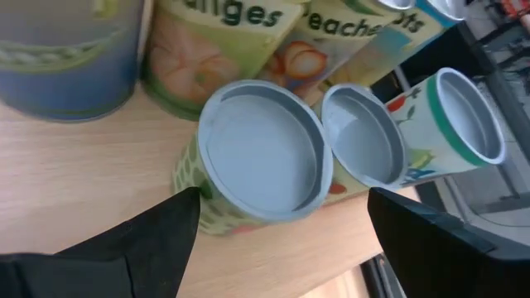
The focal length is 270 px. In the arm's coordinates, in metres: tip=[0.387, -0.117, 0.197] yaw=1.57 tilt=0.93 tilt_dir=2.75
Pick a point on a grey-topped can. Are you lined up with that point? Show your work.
Grey-topped can: pixel (363, 135)
Where the gripper would land, going straight down: (288, 196)
Gap right in the picture ≈ 0.052 m
Gap up in the picture ≈ 0.043 m
Picture right, in the arm's axes = (cos(yaw), sin(yaw)) = (cos(1.57), sin(1.57)) = (0.001, 1.000)
Picture up, in the arm's axes = (-sin(yaw), cos(yaw)) = (-1.000, 0.001)
Move = gap right × picture right + gap up × picture up = 0.052 × (0.001, 1.000) + 0.043 × (-1.000, 0.001) = (-0.043, 0.052) m
New position = tip + move = (0.387, -0.117) + (-0.043, 0.052) = (0.344, -0.065) m
Length of the move = √((-0.043)² + 0.052²) = 0.067 m
Lined up (within 0.02 m)? 0.067 ≥ 0.02, so no
